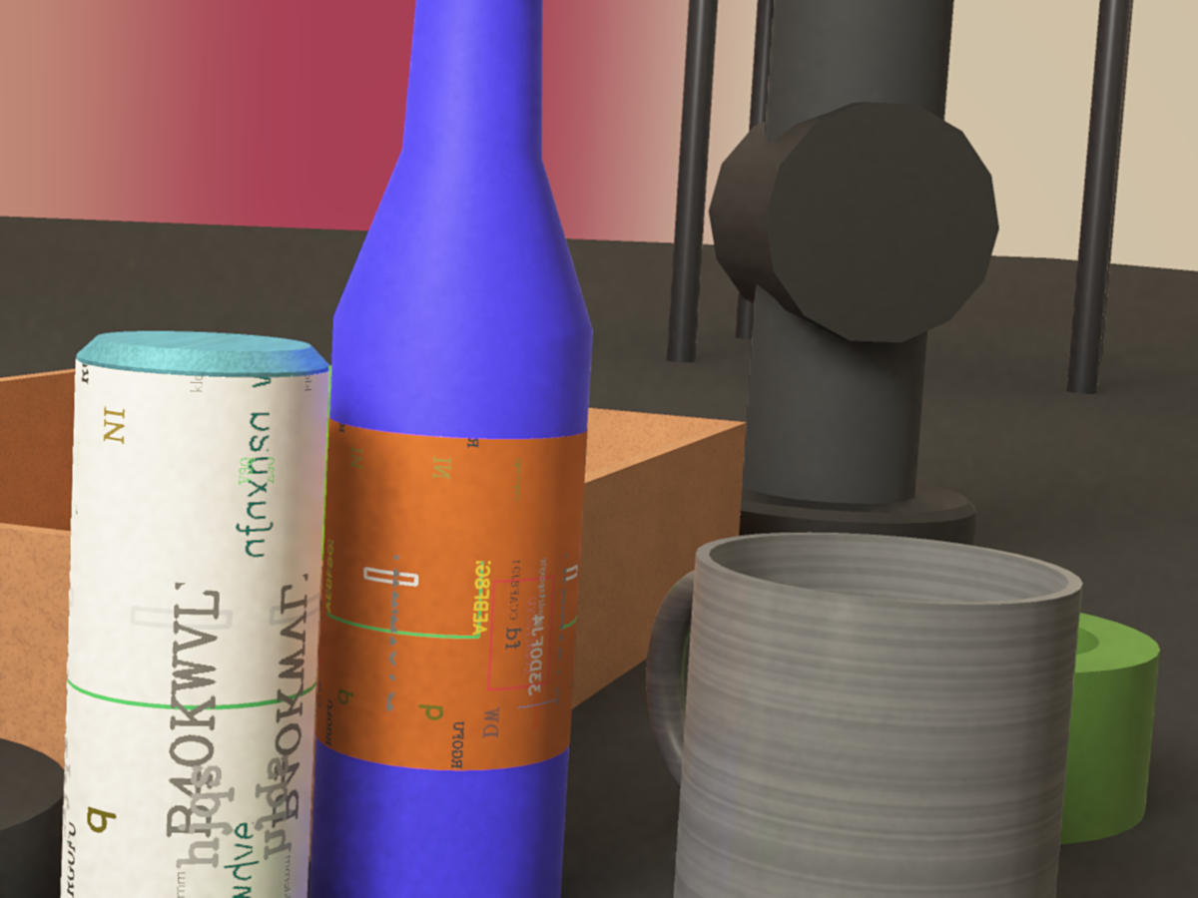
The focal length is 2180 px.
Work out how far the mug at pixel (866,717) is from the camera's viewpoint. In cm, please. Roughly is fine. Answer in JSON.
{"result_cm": 46}
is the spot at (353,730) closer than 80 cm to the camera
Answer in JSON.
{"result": true}
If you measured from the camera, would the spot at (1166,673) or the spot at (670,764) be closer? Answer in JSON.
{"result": "spot at (670,764)"}
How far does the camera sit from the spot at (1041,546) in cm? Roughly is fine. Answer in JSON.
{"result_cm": 111}
